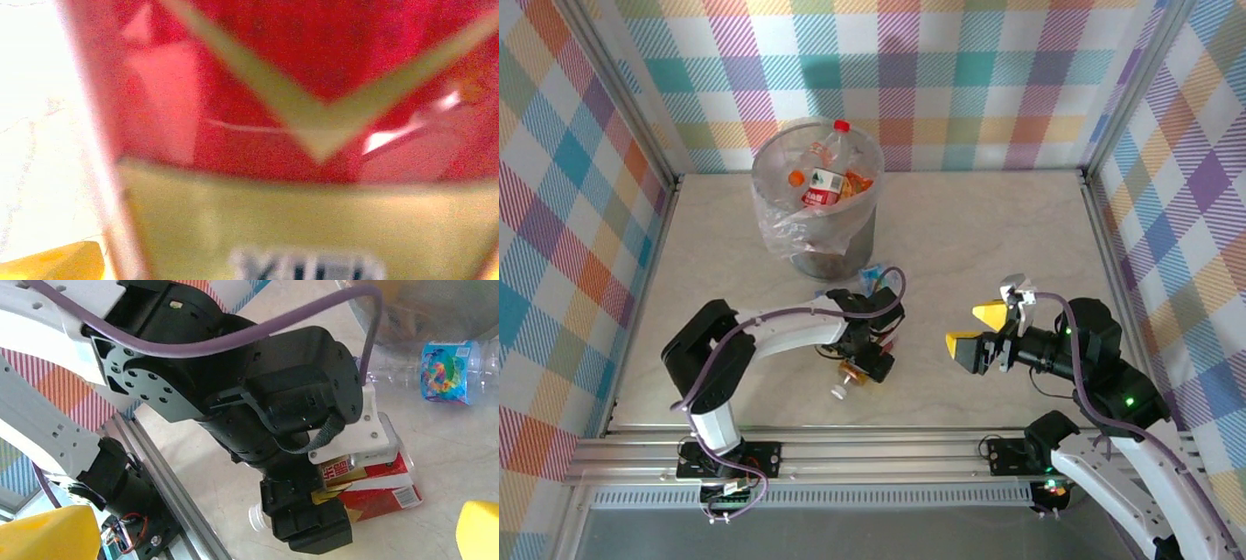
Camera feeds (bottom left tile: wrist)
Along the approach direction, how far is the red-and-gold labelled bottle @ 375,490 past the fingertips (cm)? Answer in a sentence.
The red-and-gold labelled bottle @ 375,490 lies ahead of the gripper tips, along the gripper axis, by 19.2cm.
